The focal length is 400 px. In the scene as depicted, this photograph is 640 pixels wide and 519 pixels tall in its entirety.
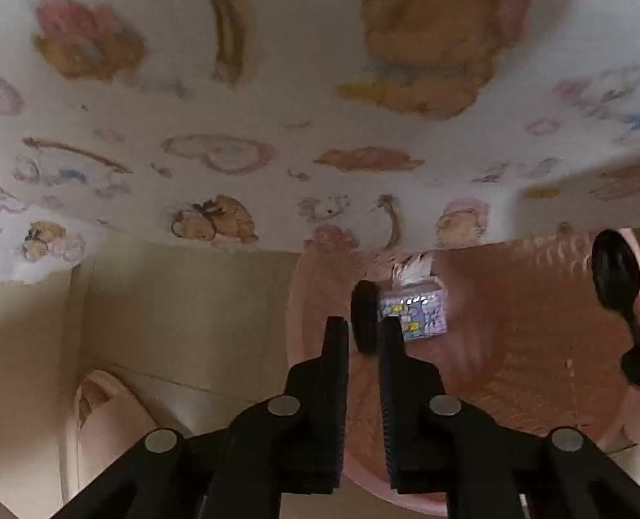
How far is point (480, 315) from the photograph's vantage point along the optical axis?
0.415 metres

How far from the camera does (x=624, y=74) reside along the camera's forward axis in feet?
0.155

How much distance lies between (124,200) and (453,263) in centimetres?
35.5

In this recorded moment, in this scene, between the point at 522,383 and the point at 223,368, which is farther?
the point at 223,368

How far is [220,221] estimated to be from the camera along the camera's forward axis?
6.13 inches

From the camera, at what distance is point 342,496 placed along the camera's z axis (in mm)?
405

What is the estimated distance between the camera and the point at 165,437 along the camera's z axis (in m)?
0.073

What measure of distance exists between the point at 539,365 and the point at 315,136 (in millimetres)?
342

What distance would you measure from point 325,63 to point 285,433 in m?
0.069

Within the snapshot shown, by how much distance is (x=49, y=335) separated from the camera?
39.7 centimetres

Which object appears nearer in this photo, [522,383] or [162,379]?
[522,383]

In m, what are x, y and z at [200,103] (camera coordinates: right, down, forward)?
(-0.025, -0.031, 0.073)

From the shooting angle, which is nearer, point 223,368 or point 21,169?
point 21,169

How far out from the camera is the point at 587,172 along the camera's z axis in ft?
0.308

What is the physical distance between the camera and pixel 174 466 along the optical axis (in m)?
0.065

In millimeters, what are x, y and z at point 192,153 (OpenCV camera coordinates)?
(-34, -28, 100)

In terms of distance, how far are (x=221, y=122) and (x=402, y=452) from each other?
0.257 feet

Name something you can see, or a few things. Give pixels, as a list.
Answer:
- dark ring [365, 325]
